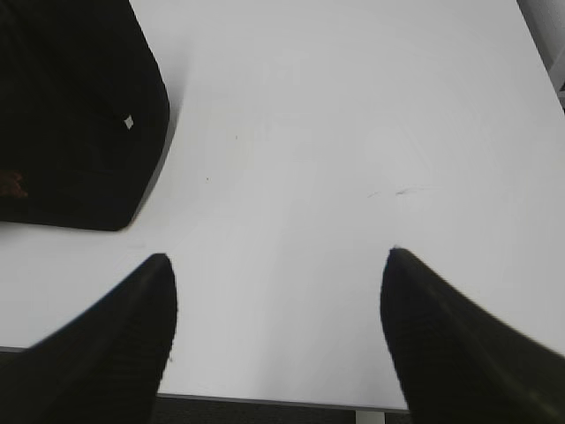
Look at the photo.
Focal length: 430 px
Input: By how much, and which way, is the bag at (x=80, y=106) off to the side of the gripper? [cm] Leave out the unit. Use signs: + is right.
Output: -14.2
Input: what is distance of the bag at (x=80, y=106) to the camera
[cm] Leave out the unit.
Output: 31.9
